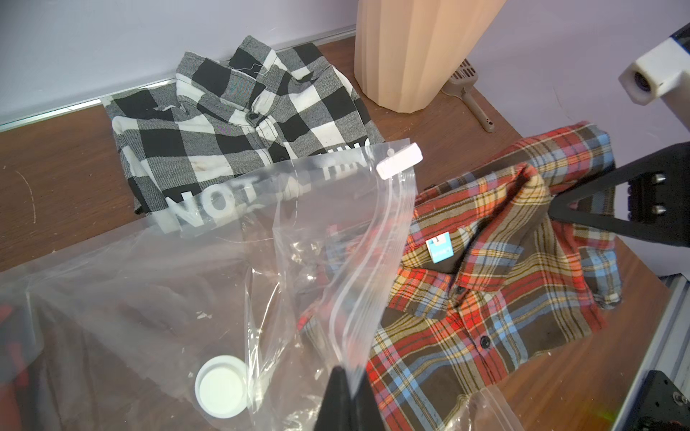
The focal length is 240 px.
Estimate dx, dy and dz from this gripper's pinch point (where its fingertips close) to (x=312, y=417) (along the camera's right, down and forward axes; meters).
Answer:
(-0.033, 0.128, 0.150)

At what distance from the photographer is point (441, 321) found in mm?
242

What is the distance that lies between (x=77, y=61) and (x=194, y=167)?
0.197 meters

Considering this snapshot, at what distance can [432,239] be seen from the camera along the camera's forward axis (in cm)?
21.6

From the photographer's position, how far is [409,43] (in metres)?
0.315

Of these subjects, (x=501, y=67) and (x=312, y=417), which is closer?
(x=312, y=417)

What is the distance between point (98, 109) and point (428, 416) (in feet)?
1.696

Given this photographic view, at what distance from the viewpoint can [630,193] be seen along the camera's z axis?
0.617 ft

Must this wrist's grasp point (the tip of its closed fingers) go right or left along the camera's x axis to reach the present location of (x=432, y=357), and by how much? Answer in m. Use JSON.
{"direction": "right", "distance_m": 0.087}

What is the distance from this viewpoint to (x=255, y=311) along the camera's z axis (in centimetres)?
27.5

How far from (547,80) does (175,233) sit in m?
0.630

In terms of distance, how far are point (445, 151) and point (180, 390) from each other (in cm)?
46.7

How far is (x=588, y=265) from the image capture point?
0.712 feet

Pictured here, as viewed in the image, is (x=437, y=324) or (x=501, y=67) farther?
(x=501, y=67)

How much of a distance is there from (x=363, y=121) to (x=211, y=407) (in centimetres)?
36.6

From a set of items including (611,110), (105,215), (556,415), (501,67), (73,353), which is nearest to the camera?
(73,353)

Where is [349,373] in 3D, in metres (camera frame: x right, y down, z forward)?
(0.001, 0.043, 0.078)

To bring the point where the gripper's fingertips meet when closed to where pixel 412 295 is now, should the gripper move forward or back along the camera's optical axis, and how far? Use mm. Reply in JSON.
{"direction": "forward", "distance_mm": 137}

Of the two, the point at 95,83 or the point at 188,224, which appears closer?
the point at 188,224

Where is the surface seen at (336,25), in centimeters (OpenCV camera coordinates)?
(-1.7, -36.5, 46.0)

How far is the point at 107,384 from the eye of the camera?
224 mm

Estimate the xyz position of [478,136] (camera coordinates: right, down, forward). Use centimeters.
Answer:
(24.7, -16.3, 44.7)

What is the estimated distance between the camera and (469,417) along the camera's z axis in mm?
271

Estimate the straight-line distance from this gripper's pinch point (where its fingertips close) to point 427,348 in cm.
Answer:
18.0

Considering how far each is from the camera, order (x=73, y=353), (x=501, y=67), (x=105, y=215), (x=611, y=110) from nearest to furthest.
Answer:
(x=73, y=353), (x=105, y=215), (x=611, y=110), (x=501, y=67)

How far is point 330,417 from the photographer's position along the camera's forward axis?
0.062 m

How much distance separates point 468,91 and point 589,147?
0.342 metres
